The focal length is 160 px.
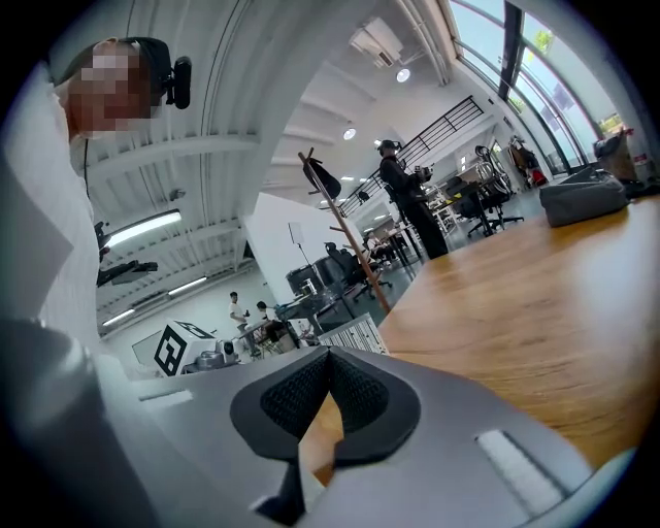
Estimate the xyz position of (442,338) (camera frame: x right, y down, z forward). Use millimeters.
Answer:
(224, 141, 257)

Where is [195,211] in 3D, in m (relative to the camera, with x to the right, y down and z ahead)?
(-2.275, -0.944, 2.058)

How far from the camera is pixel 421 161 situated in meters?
4.218

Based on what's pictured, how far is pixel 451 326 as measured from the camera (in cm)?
27.2

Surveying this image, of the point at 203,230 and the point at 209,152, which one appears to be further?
the point at 203,230

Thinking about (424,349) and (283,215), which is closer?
(424,349)

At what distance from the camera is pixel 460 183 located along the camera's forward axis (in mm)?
2160

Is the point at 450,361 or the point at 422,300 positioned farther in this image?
the point at 422,300

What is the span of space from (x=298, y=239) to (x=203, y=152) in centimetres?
191.3

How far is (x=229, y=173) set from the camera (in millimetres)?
1826

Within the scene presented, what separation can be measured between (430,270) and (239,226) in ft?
11.269

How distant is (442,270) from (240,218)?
328.0 centimetres

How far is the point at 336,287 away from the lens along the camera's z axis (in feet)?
5.376

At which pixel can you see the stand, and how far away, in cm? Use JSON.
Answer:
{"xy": [356, 333], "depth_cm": 22.7}

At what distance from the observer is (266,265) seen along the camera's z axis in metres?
2.756

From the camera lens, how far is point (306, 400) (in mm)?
70

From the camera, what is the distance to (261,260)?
271.6 centimetres

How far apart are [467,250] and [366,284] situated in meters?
2.285
